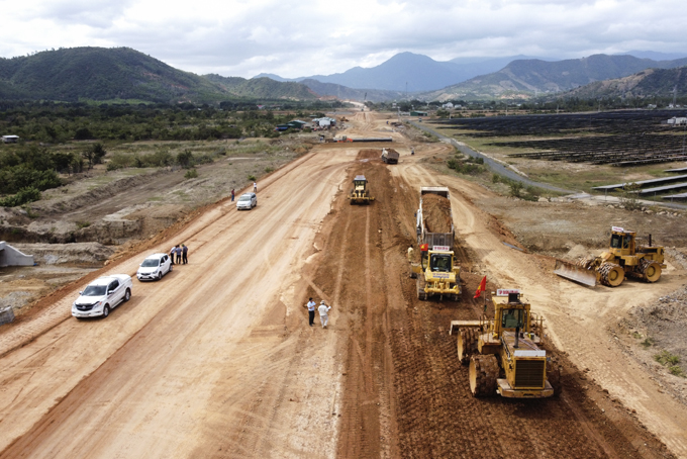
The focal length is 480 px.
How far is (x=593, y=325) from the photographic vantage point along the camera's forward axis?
21641 mm

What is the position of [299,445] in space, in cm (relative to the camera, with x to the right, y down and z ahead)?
(-129, 633, 1395)

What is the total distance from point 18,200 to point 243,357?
39.2m

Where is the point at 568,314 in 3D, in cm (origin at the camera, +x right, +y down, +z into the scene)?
(1078, 410, 2280)

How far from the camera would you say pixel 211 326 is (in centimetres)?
2205

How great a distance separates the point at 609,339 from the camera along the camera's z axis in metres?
20.3

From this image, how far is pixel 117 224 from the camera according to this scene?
39000 millimetres

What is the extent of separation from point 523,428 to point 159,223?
3450cm

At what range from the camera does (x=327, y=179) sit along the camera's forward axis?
58.0 metres

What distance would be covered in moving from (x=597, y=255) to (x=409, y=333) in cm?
1858

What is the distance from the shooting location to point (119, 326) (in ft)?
72.3

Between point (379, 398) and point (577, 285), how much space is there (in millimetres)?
15919

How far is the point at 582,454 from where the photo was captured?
12.8 meters

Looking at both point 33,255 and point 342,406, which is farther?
point 33,255

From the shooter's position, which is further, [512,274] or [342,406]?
[512,274]

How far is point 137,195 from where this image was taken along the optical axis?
172 feet

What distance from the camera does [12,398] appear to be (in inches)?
650

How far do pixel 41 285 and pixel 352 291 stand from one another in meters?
18.1

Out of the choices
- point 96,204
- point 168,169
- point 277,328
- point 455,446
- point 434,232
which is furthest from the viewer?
point 168,169

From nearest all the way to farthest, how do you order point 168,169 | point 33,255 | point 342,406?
point 342,406 → point 33,255 → point 168,169

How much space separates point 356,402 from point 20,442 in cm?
1029

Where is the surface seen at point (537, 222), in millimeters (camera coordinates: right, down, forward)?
(16294, -550, 39812)

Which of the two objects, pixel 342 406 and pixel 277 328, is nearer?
pixel 342 406
